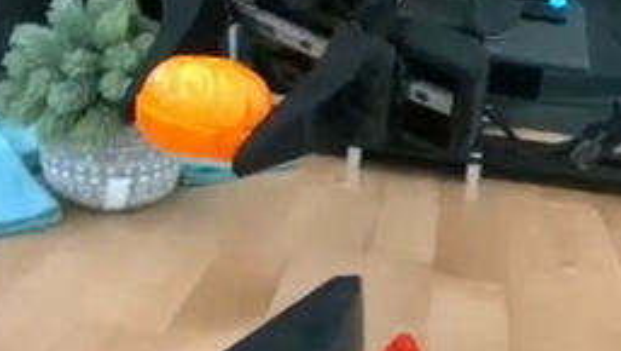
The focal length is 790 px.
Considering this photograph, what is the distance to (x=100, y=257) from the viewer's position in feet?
1.659

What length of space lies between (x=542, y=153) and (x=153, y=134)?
17.81 inches

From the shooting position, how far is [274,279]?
493 millimetres

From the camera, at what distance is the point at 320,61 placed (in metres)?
0.341

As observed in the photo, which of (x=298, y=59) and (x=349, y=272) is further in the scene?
(x=349, y=272)

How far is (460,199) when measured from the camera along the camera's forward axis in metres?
0.637

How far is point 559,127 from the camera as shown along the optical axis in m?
0.740

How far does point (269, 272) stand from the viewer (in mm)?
502

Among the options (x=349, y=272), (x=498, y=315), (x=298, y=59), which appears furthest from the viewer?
(x=349, y=272)

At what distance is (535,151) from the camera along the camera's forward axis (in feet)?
2.278

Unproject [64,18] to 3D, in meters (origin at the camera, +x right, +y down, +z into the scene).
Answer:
(-0.154, -0.101, 0.532)

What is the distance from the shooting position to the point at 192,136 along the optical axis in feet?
1.059

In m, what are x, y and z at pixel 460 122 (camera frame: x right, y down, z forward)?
(0.071, -0.025, 0.359)

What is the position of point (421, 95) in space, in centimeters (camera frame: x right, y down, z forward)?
(5.2, -3.7, 35.9)

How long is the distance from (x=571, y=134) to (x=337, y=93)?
1.502ft

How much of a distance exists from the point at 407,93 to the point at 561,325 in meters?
0.197

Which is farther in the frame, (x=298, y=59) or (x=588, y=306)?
(x=588, y=306)

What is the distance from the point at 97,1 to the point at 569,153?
408mm

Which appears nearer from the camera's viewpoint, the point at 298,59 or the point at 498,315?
the point at 298,59

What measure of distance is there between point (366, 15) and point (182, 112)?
102 mm

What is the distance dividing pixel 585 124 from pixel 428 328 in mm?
388

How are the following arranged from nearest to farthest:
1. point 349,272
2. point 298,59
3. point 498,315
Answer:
point 298,59, point 498,315, point 349,272

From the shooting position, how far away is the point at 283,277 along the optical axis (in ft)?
1.631
